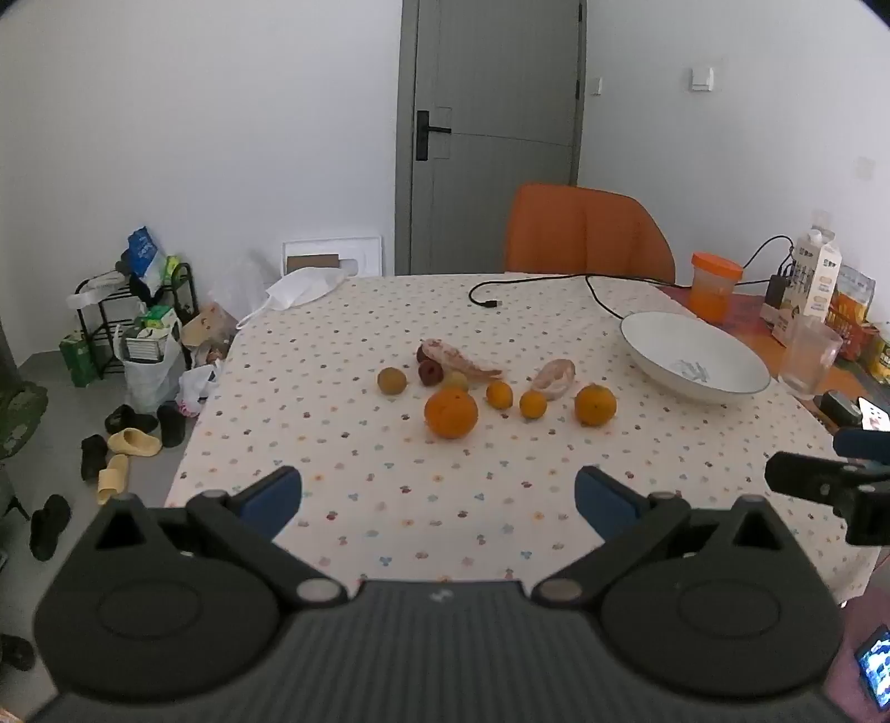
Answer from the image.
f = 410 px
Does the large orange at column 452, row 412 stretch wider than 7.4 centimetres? no
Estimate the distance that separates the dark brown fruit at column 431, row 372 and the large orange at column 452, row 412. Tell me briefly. It's about 8.6 centimetres.
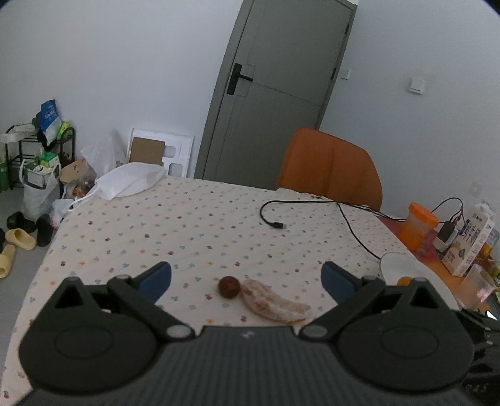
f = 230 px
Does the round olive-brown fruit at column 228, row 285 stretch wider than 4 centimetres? no
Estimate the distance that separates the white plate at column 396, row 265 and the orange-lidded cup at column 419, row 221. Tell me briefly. It's about 21.3 centimetres.
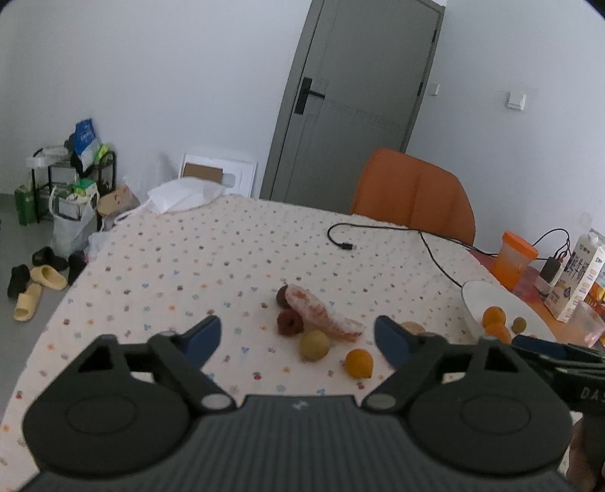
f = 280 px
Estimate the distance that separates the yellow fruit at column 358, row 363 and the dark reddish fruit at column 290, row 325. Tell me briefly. It's about 6.8 centimetres.
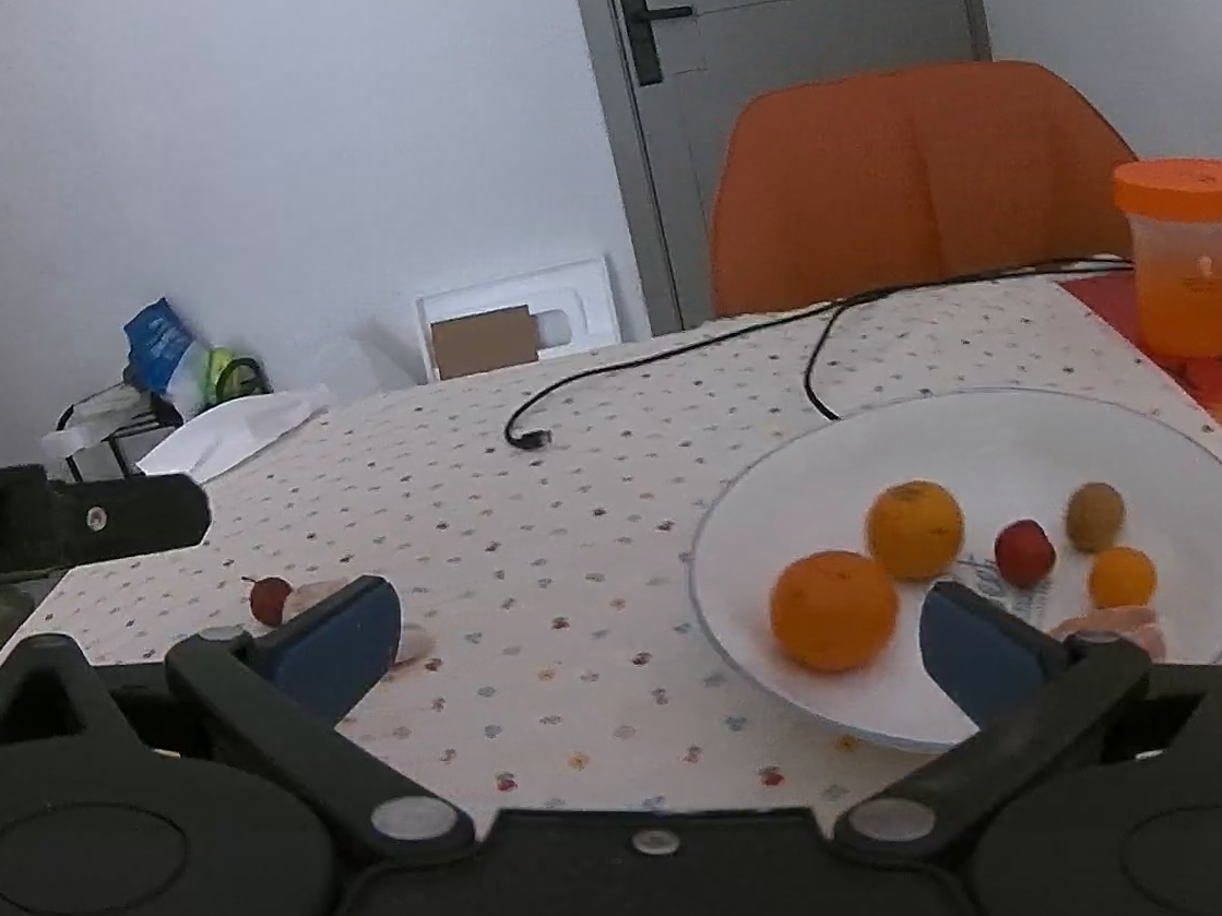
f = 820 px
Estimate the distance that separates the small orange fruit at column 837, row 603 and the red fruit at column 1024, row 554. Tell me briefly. It's about 7.9 centimetres.
